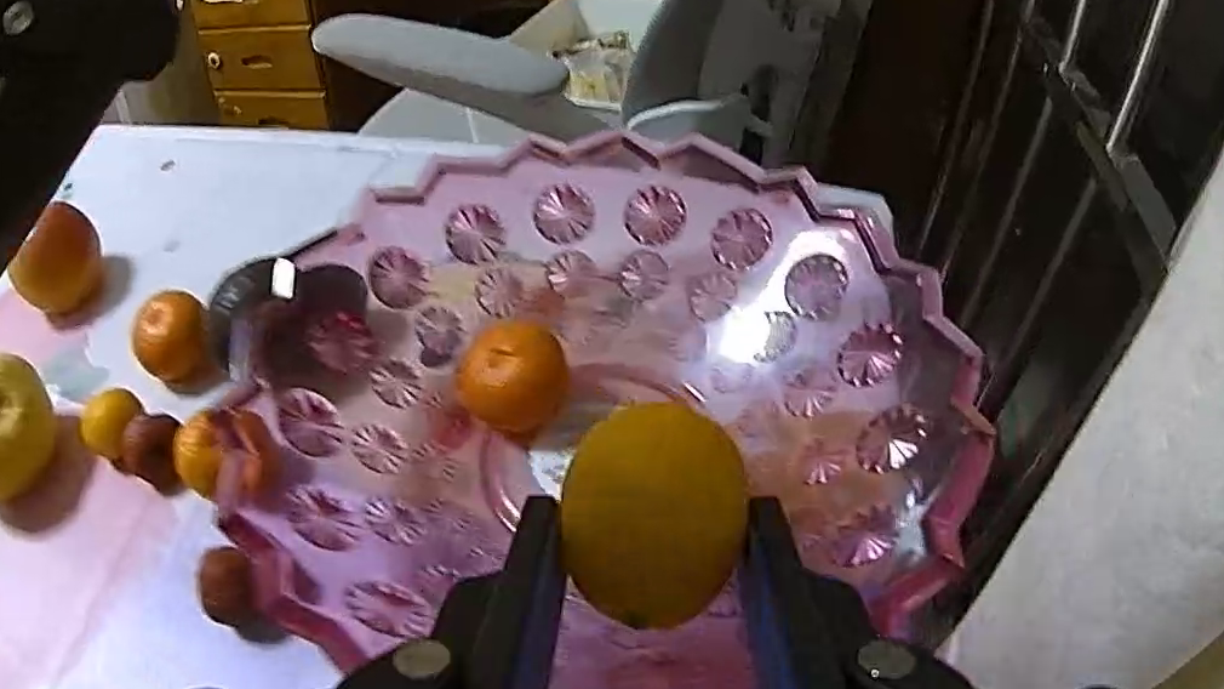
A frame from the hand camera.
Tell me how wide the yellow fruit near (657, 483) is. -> approximately 28 mm
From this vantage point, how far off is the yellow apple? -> approximately 254 mm
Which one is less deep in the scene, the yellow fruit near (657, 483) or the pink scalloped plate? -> the yellow fruit
